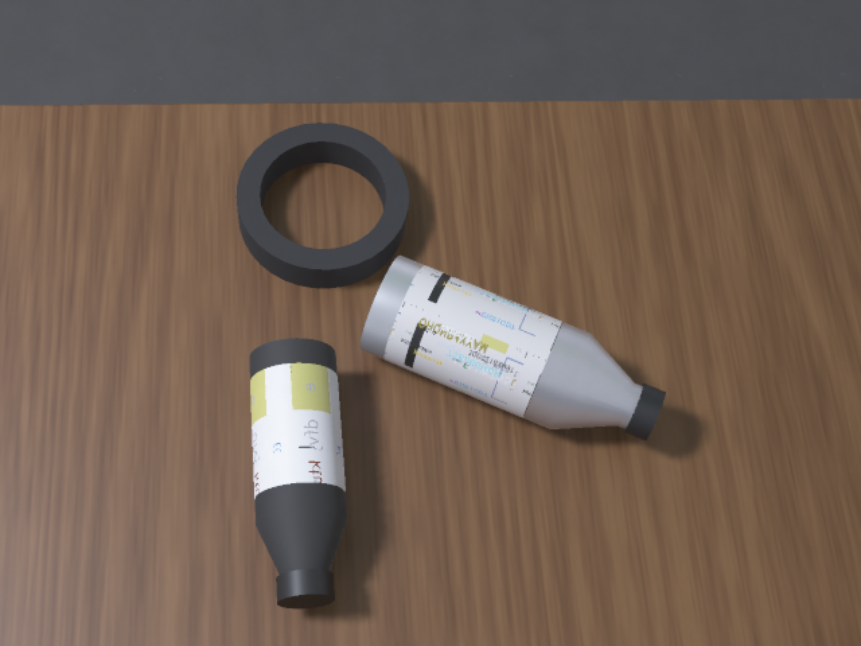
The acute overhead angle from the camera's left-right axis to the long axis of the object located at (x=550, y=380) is 23 deg.
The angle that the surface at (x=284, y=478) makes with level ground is 19 deg.
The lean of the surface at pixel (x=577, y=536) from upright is 90 deg.
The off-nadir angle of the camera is 27 deg.
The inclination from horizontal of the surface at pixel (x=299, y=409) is 4 deg.
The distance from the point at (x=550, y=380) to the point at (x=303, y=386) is 0.134 meters.
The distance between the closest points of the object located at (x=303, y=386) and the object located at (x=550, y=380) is 0.014 meters.
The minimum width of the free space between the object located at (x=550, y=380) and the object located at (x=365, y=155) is 0.015 meters.
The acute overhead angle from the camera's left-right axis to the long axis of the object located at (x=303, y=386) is 84 deg.
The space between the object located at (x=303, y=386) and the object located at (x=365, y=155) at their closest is 0.055 meters.
